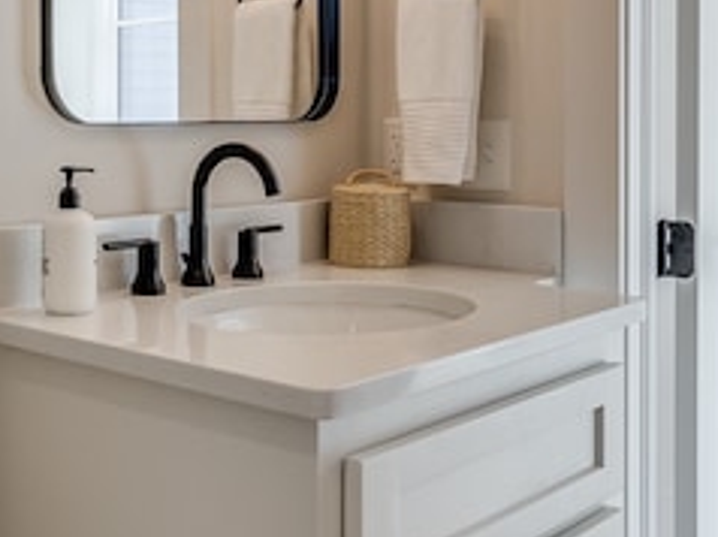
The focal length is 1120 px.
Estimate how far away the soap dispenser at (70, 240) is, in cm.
133.2
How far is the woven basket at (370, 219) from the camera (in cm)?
175.1
